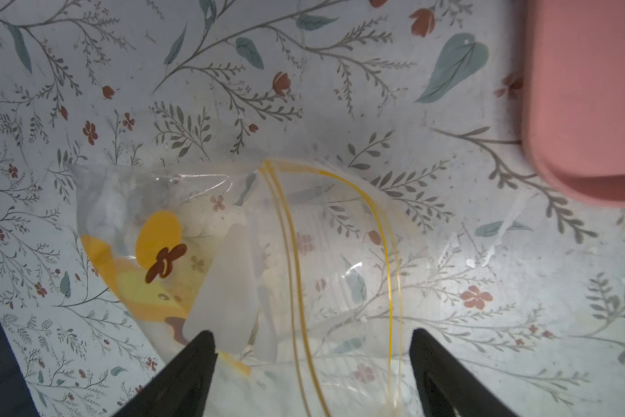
> My fingers vs the pink tray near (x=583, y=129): how far apart, left to right in cm? Number only. Use signs: + is right.
11.7
> How far forward until the jaws are level with the pink tray in cm? Number only.
4.1
> wrist camera vertical offset from the tool axis to the pink tray
Measure in cm. Number only. Count up as positive.
7.1
